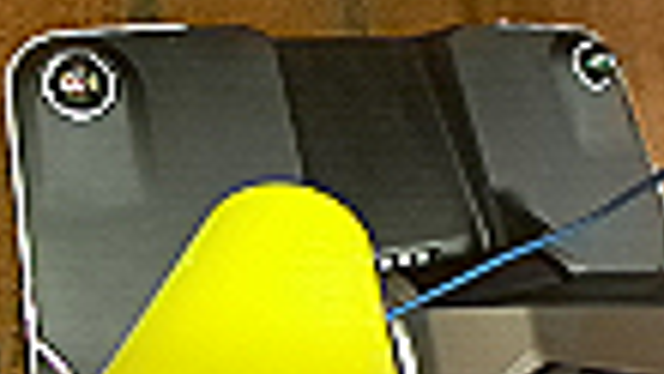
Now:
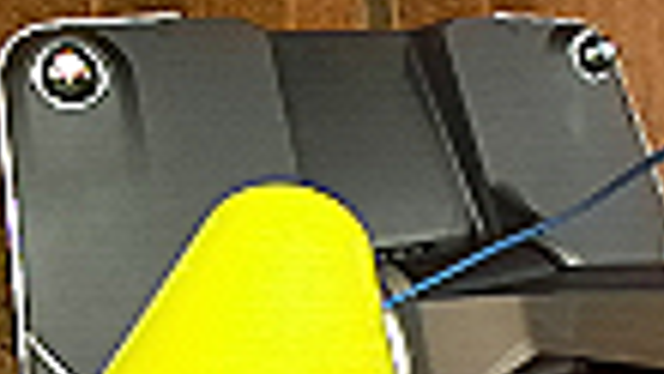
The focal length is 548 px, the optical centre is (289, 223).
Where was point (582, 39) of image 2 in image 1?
[583, 47]
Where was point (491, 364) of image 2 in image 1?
[499, 373]
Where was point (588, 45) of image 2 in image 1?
[590, 53]
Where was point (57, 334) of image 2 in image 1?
[64, 336]
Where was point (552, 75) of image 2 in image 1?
[556, 84]
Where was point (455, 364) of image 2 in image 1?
[462, 373]
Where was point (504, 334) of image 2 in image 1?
[511, 344]
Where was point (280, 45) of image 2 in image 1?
[286, 54]
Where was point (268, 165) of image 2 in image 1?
[274, 173]
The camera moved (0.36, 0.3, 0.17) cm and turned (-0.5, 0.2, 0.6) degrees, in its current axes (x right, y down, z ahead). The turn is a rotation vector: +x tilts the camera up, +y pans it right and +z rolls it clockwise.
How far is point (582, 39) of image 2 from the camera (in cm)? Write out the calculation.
In image 1: (583, 47)
Lens distortion: small
With the camera's turn undone = (583, 47) rotated by (0.5, -0.2, -0.6) degrees = (579, 39)
Parallax in x = 579 − 582 = -3 px, too small to triangulate
Estimated depth ≈ 60.9 cm
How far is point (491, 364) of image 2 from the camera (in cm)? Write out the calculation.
In image 1: (499, 373)
Lens distortion: small
With the camera's turn undone = (499, 373) rotated by (0.5, -0.2, -0.6) degrees = (498, 365)
Parallax in x = 498 − 491 = 7 px, too small to triangulate
Estimated depth ≈ 29.5 cm
